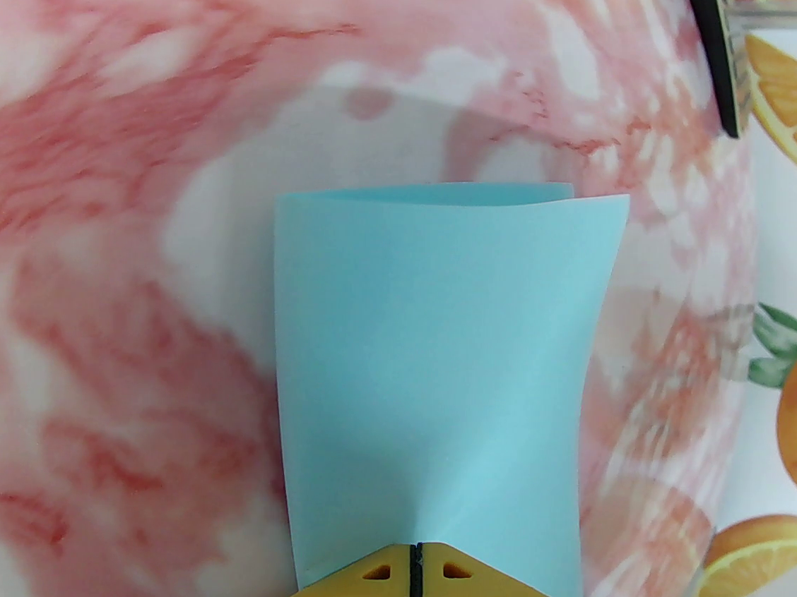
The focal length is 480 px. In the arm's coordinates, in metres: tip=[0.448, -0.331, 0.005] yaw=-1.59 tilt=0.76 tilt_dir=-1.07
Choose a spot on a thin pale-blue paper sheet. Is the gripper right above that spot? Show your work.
Thin pale-blue paper sheet: at (437, 315)
Spot straight below the gripper: (387, 548)
Error right in the picture ≈ 0.009 m
Error up in the picture ≈ 0.048 m
Picture right, in the arm's axes = (cos(yaw), sin(yaw)) = (cos(-1.59), sin(-1.59)) = (-0.019, -1.000)
Picture up, in the arm's axes = (-sin(yaw), cos(yaw)) = (1.000, -0.019)
Move = error right × picture right + error up × picture up = 0.009 × (-0.019, -1.000) + 0.048 × (1.000, -0.019) = (0.048, -0.010) m
New position = tip + move = (0.448, -0.331) + (0.048, -0.010) = (0.496, -0.341) m
Distance to move = √(0.048² + (-0.010)²) = 0.049 m
Lined up (within 0.02 m)? 0.049 ≥ 0.02, so no
